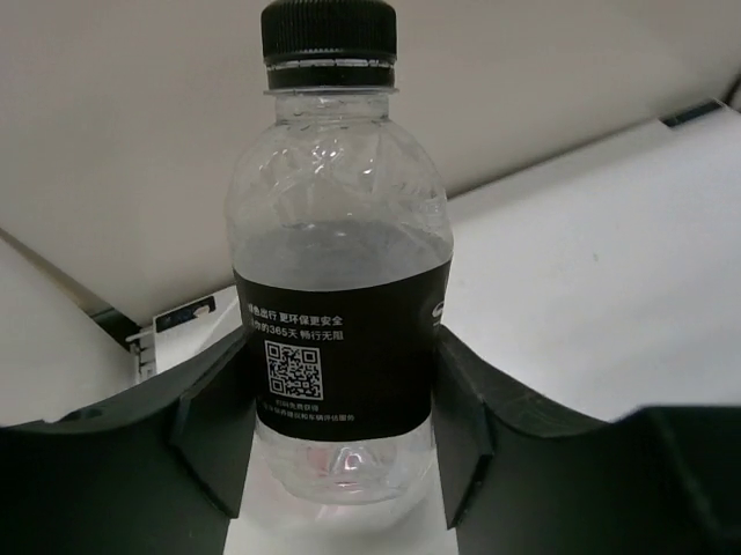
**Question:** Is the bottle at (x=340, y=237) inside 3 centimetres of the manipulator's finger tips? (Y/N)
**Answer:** N.

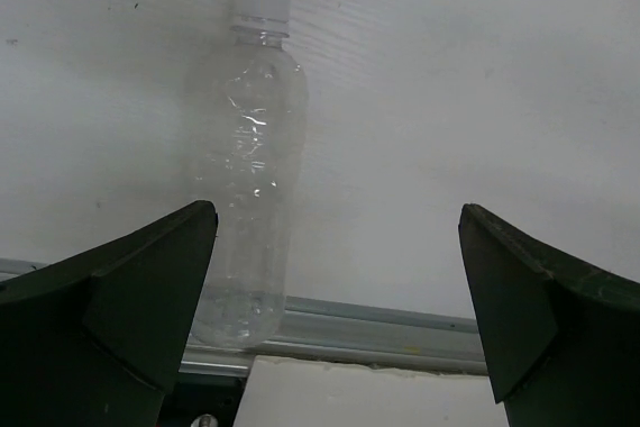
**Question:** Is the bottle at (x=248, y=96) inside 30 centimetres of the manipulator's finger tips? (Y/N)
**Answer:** Y.

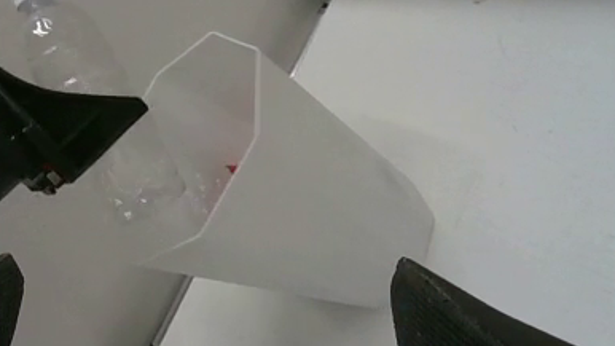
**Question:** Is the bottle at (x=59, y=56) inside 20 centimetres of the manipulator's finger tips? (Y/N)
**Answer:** N.

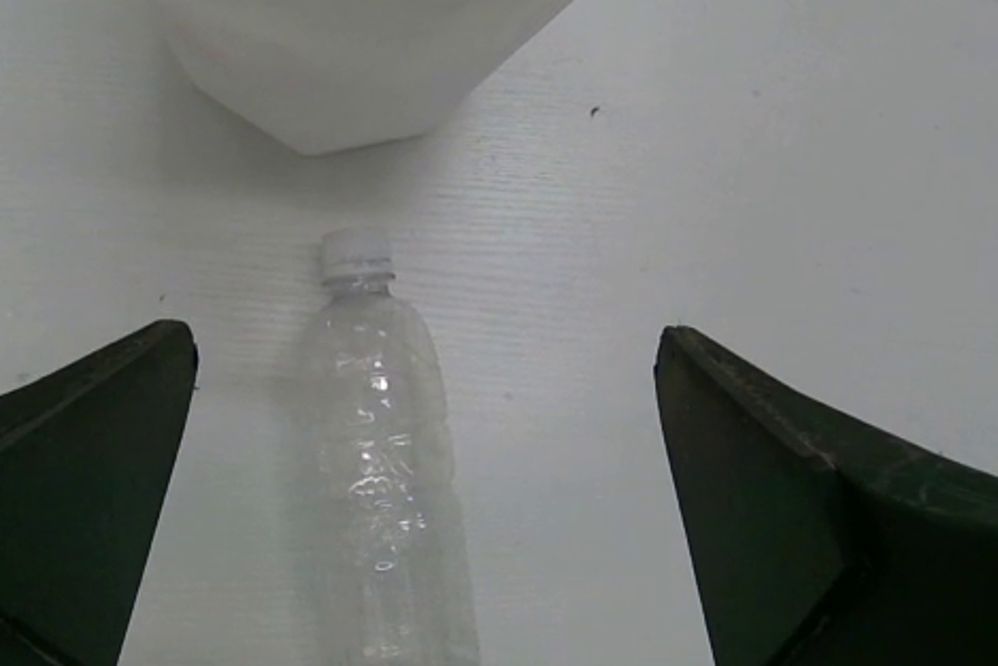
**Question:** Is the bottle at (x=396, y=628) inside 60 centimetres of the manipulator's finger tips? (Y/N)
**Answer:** Y.

